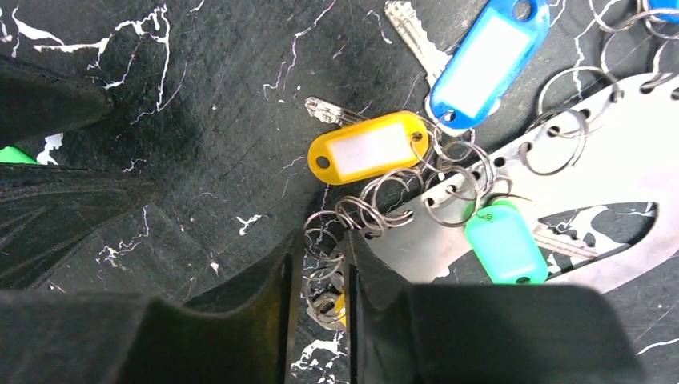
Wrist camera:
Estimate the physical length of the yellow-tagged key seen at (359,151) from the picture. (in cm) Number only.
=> 4.9
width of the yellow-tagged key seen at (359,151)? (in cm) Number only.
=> 2.1
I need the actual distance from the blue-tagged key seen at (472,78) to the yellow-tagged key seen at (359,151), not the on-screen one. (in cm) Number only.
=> 4.8
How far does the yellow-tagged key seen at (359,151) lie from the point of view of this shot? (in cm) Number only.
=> 13.7
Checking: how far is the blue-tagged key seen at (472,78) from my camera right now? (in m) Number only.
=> 0.119
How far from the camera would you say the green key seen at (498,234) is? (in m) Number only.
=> 0.133
